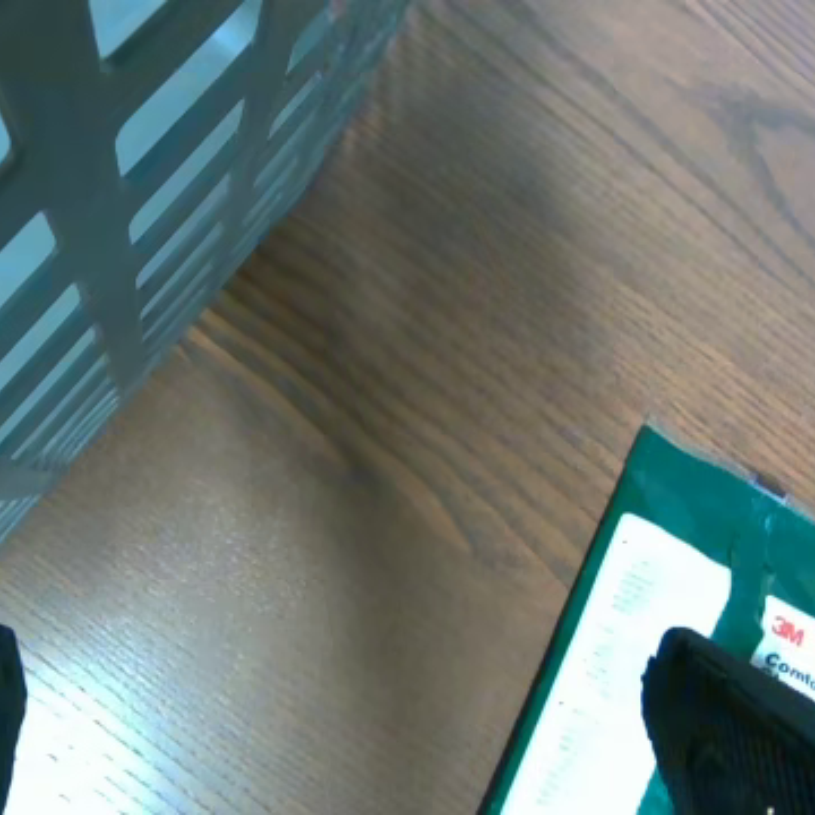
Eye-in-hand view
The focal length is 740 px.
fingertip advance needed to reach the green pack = 174 mm
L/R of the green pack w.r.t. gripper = right
